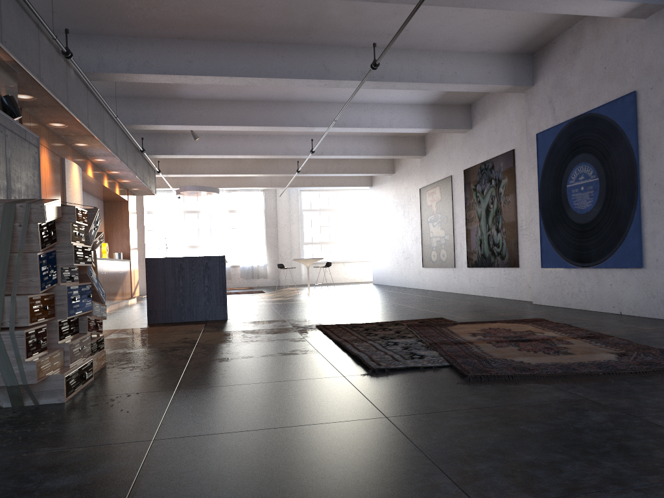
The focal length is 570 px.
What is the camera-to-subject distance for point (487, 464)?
2146mm

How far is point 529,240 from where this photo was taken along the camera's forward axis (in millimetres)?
9838

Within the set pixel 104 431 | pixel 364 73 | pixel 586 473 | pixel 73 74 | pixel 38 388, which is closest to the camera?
pixel 586 473

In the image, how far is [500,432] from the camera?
2530mm

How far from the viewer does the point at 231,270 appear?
72.3 feet

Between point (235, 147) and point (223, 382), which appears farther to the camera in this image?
point (235, 147)

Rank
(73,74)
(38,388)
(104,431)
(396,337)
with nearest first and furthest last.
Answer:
1. (104,431)
2. (38,388)
3. (396,337)
4. (73,74)

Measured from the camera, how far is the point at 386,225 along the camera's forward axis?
61.7 ft

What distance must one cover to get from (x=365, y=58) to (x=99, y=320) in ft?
18.5

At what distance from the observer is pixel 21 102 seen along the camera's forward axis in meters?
6.42

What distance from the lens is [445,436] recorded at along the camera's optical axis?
250cm

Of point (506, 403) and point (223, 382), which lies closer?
point (506, 403)

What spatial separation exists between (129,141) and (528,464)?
1063 centimetres

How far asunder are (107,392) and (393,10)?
5.80 metres

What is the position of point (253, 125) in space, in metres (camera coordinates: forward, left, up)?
(11.01, 1.98, 2.61)

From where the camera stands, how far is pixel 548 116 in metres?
8.72

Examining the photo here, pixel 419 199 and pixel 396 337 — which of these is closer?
pixel 396 337

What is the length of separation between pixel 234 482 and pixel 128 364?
3.07 meters

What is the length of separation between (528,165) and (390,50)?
288 centimetres

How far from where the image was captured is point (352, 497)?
1.89 m

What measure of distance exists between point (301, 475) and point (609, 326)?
4.90 meters

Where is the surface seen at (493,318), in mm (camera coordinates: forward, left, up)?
(7364, -1754, -725)

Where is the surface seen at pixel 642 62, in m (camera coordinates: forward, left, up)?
(6.72, -3.34, 2.33)
